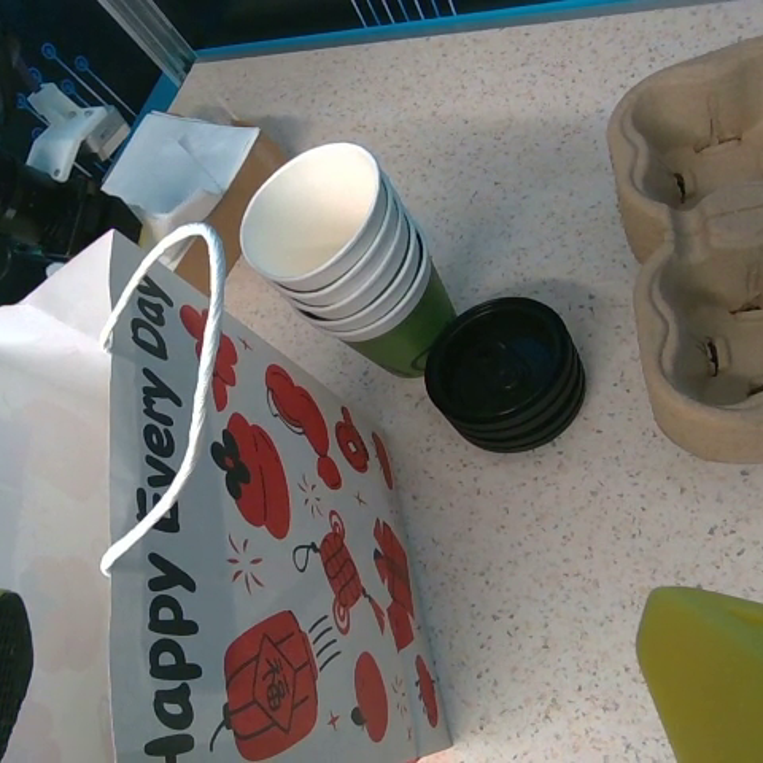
To tow the bag @ (259, 615) closer to the centre of the photo, which side of it should the rope be tied to, right or left?
right
If you kept only the pixel columns with index above width / 2, would the part of the bag @ (259, 615) still be visible?
no
